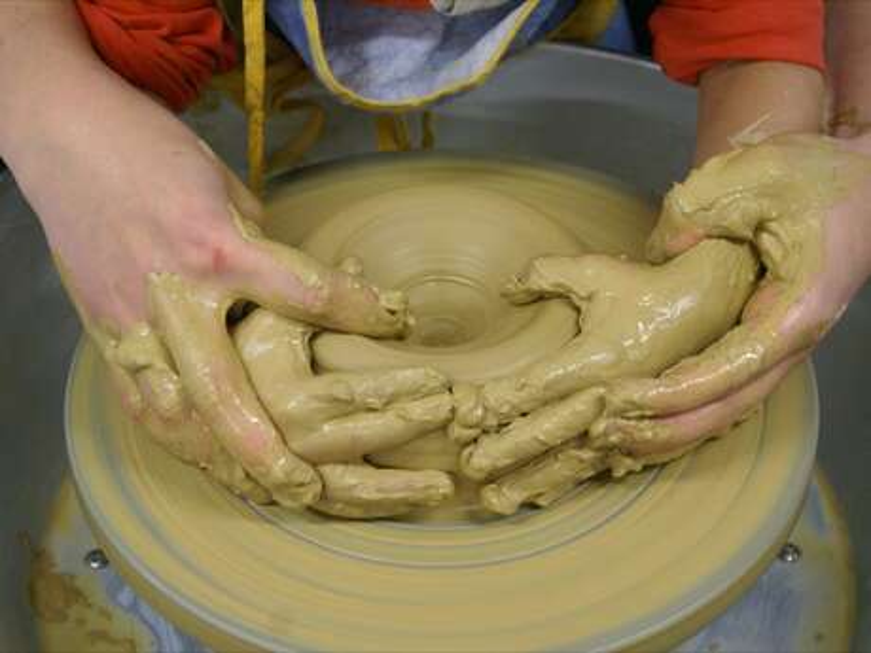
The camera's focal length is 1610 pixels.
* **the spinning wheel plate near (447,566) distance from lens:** 70.4 centimeters
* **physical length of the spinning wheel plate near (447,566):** 31.5 centimeters
